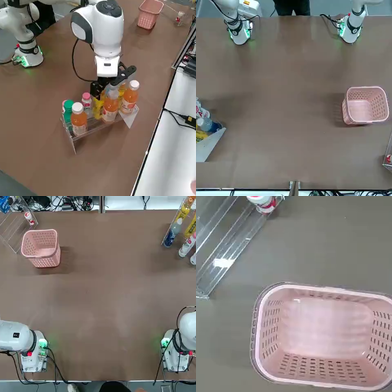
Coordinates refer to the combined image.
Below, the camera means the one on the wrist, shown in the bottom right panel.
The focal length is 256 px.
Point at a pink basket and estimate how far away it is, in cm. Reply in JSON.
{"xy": [328, 337], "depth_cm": 66.7}
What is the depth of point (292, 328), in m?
0.661
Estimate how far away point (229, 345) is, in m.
0.670
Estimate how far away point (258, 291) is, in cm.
65.4
